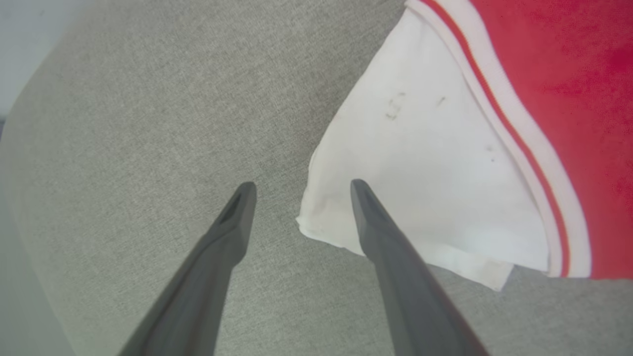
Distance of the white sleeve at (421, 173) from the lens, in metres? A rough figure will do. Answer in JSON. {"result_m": 0.13}
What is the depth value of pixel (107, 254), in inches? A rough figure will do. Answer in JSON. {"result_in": 7}
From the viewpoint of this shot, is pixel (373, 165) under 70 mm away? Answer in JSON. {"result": false}
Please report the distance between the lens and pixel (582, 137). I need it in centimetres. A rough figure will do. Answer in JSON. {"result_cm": 11}
